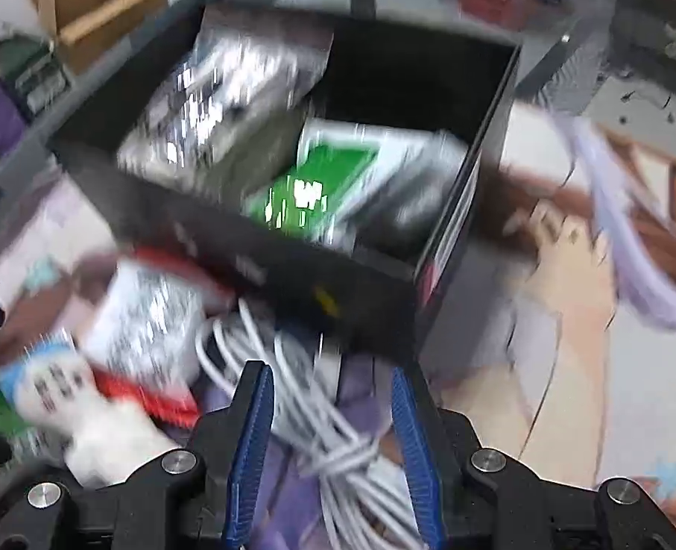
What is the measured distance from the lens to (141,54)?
194 millimetres

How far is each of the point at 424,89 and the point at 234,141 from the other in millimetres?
89

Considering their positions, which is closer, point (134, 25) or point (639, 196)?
point (639, 196)

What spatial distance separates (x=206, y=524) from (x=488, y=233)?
0.563 ft

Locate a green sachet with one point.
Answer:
(326, 179)

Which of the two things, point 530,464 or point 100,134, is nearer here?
point 530,464

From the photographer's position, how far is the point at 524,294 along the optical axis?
18.2 cm

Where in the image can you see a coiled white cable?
(355, 454)

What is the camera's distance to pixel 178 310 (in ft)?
0.561

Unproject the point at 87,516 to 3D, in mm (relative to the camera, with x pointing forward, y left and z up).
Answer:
(63, 44, -43)

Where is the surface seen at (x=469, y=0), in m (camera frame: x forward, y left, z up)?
(0.383, -0.133, 0.272)

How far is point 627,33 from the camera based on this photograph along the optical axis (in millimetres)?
307

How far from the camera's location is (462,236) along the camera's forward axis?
0.165 meters

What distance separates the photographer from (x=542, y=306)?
0.585ft

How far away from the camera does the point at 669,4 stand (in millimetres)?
315

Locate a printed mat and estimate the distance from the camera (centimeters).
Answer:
(645, 343), 16.3 centimeters

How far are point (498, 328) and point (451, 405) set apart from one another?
37 millimetres

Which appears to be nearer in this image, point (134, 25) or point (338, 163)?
point (338, 163)

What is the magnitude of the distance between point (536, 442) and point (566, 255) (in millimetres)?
85

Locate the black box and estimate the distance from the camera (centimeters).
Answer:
[279,269], 14.9 centimeters

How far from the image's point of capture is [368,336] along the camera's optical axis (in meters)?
0.163
